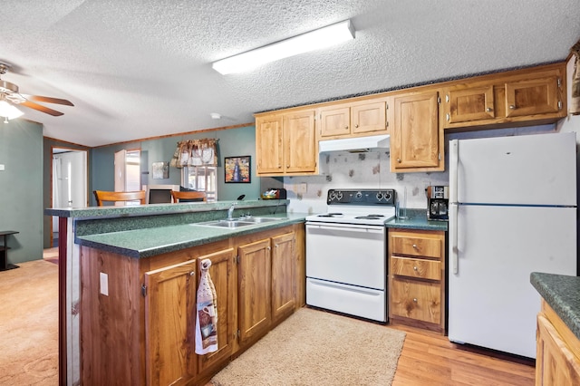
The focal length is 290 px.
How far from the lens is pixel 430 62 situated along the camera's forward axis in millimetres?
2262

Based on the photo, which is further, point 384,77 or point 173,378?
point 384,77

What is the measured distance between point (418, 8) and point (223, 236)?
178cm

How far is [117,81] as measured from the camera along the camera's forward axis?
2.82 metres

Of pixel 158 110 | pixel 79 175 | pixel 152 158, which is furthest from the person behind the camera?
pixel 79 175

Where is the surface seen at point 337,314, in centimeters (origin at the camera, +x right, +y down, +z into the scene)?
(46, 118, 277)

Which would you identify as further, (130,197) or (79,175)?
(79,175)

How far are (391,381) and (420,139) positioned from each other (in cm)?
199

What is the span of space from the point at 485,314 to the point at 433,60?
76.9 inches

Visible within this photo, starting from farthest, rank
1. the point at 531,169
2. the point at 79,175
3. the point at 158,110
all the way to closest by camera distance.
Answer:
the point at 79,175
the point at 158,110
the point at 531,169

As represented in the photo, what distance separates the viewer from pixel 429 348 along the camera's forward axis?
2201mm

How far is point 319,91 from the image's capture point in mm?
2916

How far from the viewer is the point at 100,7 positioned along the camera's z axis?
1.68m

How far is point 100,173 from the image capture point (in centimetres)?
656

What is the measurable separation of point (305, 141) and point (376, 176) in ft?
2.90

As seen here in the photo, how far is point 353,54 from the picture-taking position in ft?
7.10

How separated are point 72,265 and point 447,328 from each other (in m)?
2.74

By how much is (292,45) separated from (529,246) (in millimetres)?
2136

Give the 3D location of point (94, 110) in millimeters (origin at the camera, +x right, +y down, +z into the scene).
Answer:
(-2698, -1133, 3961)

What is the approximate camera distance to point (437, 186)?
2820mm

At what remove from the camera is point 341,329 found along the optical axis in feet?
8.09

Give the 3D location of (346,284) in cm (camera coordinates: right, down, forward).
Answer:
(53, 87, 270)

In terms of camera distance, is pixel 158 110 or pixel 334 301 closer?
pixel 334 301
